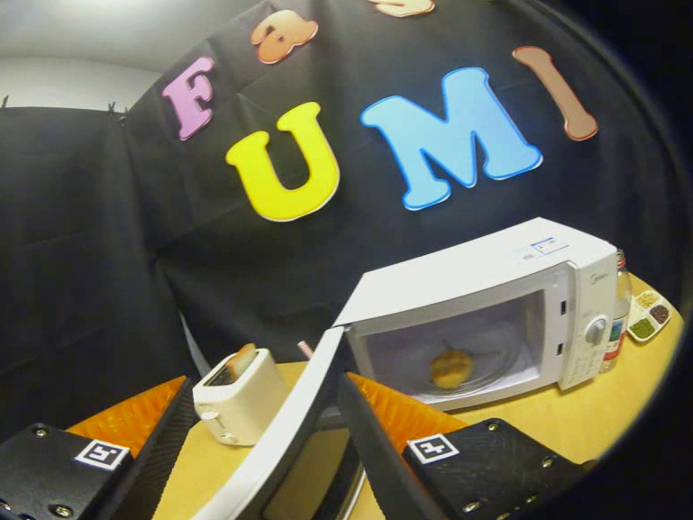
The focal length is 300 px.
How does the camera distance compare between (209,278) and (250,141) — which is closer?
(250,141)

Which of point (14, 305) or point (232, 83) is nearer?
point (14, 305)

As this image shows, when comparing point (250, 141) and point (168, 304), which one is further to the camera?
point (168, 304)

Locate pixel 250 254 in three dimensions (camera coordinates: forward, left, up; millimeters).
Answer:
(818, 276, 19)

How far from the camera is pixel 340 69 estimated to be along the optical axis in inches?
24.48

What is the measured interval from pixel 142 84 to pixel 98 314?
1967 millimetres

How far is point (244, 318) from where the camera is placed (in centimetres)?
86.9

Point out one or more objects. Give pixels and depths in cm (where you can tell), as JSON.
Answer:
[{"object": "small tray", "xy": [649, 315]}, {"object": "food", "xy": [451, 368], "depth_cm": 43.1}, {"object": "toaster", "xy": [240, 396], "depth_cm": 42.3}, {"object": "table", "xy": [581, 423]}, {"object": "glass plate", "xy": [492, 374]}]

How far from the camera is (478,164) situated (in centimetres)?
58.7

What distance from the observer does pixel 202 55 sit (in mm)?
720

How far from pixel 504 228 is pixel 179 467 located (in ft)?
2.945

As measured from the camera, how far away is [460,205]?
2.058ft

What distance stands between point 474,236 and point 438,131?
0.278 meters

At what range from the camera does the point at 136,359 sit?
68.1cm

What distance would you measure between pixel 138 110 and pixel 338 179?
95.7 centimetres

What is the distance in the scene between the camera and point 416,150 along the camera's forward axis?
0.624m

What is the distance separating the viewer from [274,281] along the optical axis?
81.5 centimetres

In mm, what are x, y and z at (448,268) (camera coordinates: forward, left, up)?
(480, -174, -15)
